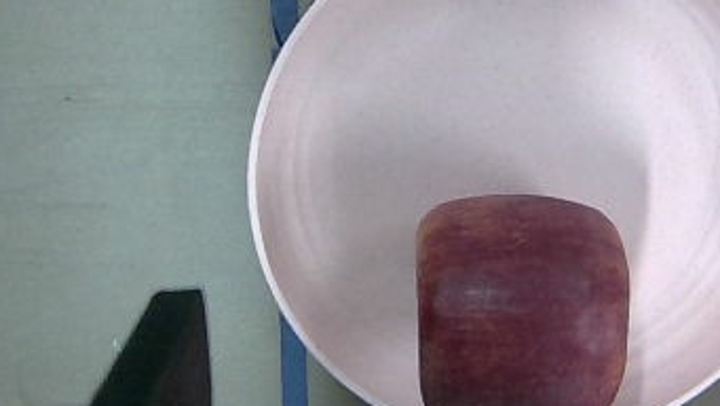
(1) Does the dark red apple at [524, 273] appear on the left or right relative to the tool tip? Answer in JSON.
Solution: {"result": "right"}
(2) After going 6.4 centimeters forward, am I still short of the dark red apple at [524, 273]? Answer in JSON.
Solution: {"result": true}
